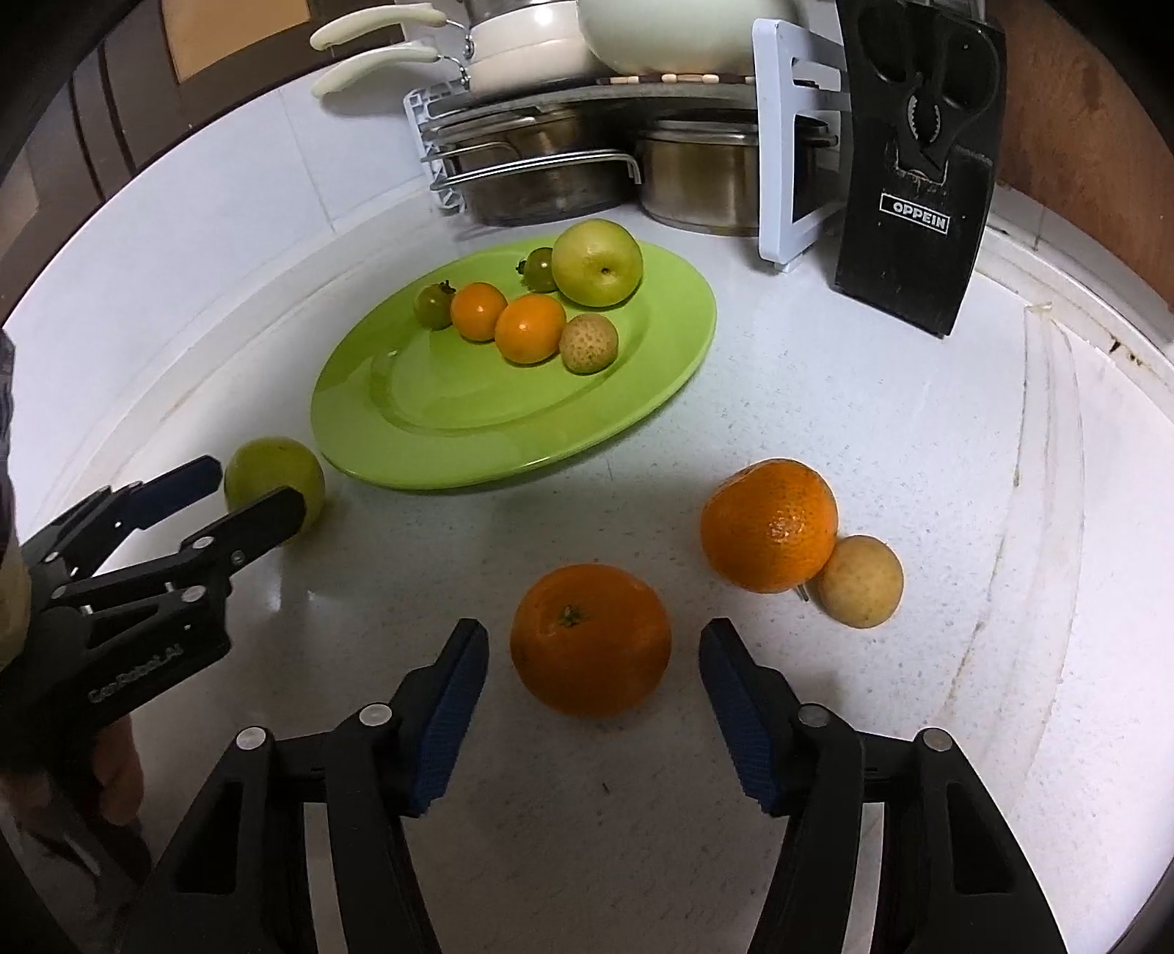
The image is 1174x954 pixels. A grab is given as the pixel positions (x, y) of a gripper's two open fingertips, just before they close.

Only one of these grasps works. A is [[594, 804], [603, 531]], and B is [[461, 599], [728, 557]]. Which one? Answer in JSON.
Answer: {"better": "A", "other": "slips"}

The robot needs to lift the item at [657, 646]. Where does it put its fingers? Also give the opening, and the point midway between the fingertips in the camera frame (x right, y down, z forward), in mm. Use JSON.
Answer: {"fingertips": [[497, 703], [696, 606]], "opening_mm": 64, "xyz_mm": [1, 43, 123]}

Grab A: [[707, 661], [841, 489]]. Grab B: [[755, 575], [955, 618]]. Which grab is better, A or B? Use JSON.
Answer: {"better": "A", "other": "finger_hits_object"}

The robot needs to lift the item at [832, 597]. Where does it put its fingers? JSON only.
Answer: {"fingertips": [[773, 454], [818, 704]]}

